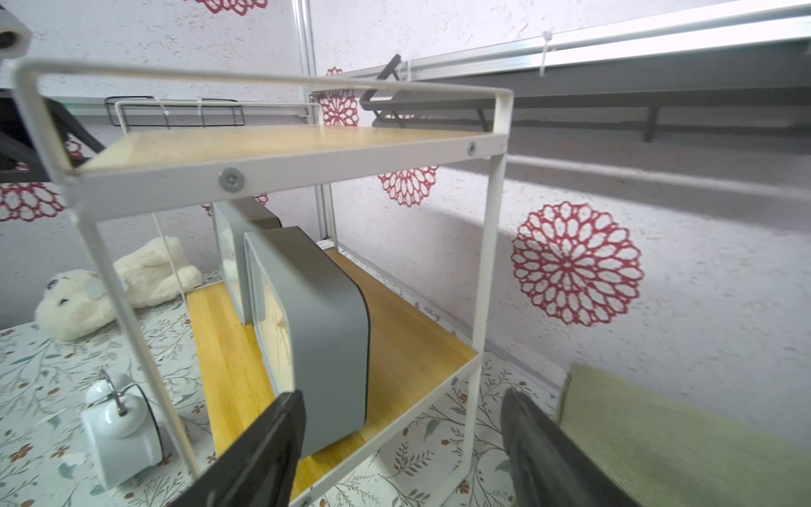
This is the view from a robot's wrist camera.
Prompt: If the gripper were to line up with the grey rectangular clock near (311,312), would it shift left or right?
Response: left

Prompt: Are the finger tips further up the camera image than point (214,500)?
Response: yes

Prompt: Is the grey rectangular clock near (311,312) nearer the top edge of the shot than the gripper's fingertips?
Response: yes

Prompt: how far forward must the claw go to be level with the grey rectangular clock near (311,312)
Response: around 0.05 m

